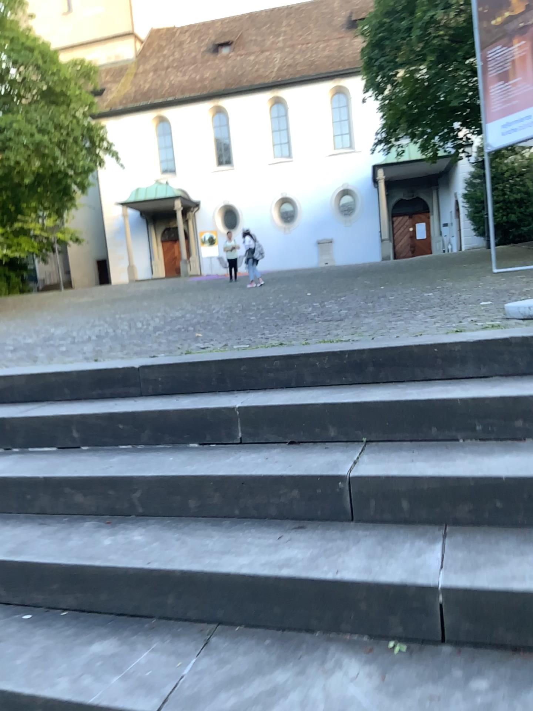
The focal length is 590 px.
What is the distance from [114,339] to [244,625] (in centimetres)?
322

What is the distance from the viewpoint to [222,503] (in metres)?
1.87

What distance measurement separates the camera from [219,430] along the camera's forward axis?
87.9 inches

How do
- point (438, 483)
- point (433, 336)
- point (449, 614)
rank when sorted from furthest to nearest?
1. point (433, 336)
2. point (438, 483)
3. point (449, 614)

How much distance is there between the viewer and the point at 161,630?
156cm

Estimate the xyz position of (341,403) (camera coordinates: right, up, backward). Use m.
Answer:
(0.27, -0.19, -2.09)

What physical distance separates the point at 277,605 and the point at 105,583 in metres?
0.51

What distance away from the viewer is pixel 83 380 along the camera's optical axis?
9.27 feet

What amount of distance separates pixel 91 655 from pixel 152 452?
2.63 feet

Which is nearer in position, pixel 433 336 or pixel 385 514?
pixel 385 514

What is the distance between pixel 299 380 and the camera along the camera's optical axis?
240 centimetres

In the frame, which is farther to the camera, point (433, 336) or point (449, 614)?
point (433, 336)

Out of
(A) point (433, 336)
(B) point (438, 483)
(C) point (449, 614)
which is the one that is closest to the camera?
(C) point (449, 614)

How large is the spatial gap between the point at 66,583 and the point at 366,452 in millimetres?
985

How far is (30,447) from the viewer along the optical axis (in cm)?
252

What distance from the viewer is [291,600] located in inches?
58.1

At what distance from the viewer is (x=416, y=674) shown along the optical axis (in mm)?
1287

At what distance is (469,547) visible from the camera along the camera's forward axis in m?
1.52

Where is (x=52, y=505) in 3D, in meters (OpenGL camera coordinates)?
(-0.75, -0.56, -2.09)

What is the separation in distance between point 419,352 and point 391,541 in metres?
0.90

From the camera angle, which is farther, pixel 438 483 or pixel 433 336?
pixel 433 336

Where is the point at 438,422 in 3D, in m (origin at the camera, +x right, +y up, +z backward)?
(0.57, -0.25, -1.96)

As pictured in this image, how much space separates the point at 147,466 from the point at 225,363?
690 mm
